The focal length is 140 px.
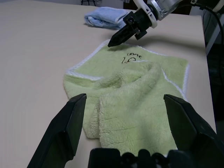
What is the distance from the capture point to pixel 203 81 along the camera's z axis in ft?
0.926

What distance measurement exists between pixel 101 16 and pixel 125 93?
15.79 inches

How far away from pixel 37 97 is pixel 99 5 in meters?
2.557

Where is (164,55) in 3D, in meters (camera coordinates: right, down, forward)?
(0.136, -0.077, 0.360)

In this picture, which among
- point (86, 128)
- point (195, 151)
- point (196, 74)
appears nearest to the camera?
point (195, 151)

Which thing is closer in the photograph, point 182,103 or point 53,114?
point 182,103

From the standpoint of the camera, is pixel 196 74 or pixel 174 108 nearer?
pixel 174 108

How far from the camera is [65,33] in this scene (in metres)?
0.481

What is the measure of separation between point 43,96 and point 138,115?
17.1 cm

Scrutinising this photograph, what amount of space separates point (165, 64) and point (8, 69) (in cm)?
36.5

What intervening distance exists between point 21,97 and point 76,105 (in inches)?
8.14

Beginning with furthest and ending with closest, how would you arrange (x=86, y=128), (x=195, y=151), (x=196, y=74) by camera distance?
(x=196, y=74) > (x=86, y=128) > (x=195, y=151)

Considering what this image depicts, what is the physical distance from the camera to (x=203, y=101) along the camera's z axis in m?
0.240

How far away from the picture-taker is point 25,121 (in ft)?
0.685

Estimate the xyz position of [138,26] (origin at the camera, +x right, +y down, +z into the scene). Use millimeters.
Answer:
(64, -145, 341)

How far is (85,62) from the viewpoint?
0.334 meters

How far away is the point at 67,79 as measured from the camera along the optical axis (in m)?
0.275

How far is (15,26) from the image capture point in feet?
1.788

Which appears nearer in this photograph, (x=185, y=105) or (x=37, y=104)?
(x=185, y=105)

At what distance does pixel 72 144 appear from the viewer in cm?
8.0

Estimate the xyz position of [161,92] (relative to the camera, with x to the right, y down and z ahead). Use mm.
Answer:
(85, 13, 239)

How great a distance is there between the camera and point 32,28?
0.519 meters

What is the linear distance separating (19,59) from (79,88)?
0.689 feet
